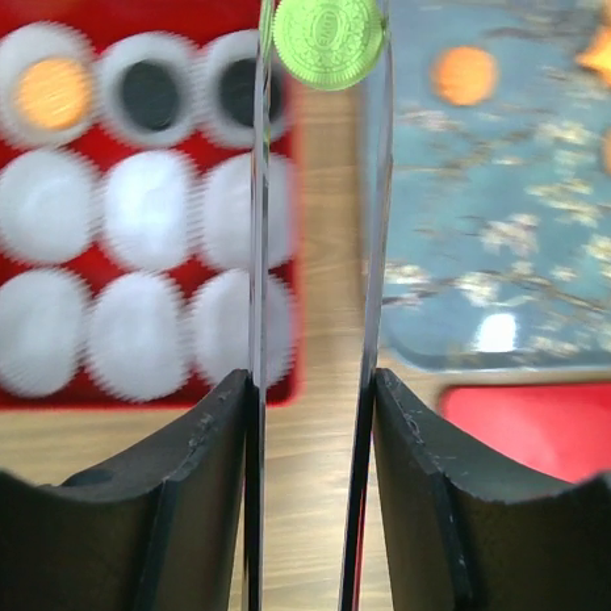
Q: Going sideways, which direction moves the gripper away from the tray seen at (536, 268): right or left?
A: left
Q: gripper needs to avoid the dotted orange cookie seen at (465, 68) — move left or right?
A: left
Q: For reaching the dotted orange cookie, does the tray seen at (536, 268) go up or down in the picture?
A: up
